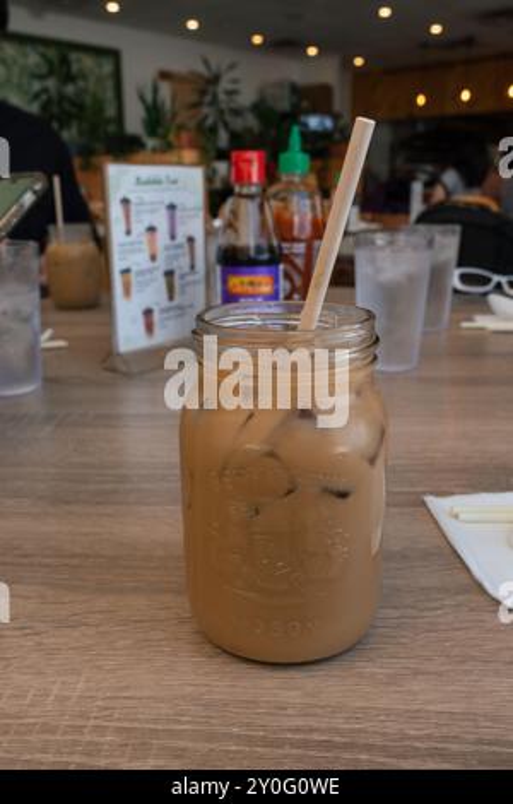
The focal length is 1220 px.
Please identify which of the paper menu stand seen at column 154, row 260 and the white straw seen at column 337, row 221 is nearest the camera.
A: the white straw B: the paper menu stand
Answer: A
What's the length of the vector from the sriracha bottle seen at column 296, row 218 to the white straw seen at column 337, row 221?
A: 5.1 centimetres B: 48.8 centimetres C: 22.9 centimetres D: 10.8 centimetres
Answer: B
Depth reading at the glass of water seen at column 395, row 291?
A: 143.3 centimetres B: 213.1 centimetres C: 96.4 centimetres D: 64.9 centimetres
Answer: C
Decide: the glass of water seen at column 395, row 291 or the paper menu stand seen at column 154, row 260, larger in actual size.
A: the paper menu stand B: the glass of water
Answer: A
Would you mind estimating how wide the white straw seen at column 337, row 221 is?
Answer: 0.8 centimetres
What distance separates the sriracha bottle seen at column 296, row 218 from the camera?
A: 70.9 centimetres B: 47.6 centimetres C: 105.5 centimetres
Answer: C
